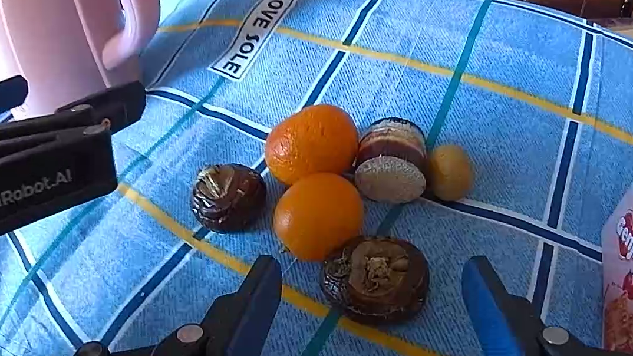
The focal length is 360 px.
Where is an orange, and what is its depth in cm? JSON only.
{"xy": [317, 215], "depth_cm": 14.3}
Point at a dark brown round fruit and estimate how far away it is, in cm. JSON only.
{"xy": [376, 279], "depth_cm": 12.8}
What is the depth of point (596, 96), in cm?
19.1
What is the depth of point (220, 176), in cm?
16.1
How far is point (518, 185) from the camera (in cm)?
18.3
